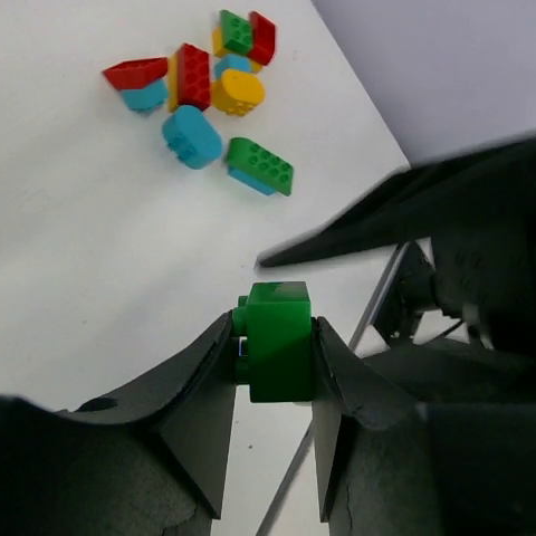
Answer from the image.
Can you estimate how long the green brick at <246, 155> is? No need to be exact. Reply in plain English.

Best guess, 3 in.

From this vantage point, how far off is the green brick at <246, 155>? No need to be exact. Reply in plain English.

19 in from the camera.

